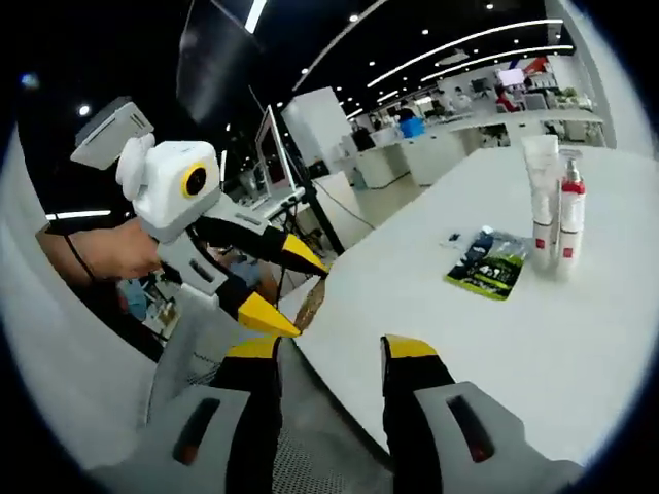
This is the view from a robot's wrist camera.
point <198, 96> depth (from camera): 55.4cm
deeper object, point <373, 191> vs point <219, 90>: point <373, 191>
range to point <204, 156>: 13.7cm
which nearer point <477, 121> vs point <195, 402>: point <195, 402>
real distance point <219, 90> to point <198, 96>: 14.5cm
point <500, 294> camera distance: 22.5cm
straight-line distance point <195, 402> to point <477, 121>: 306.1cm
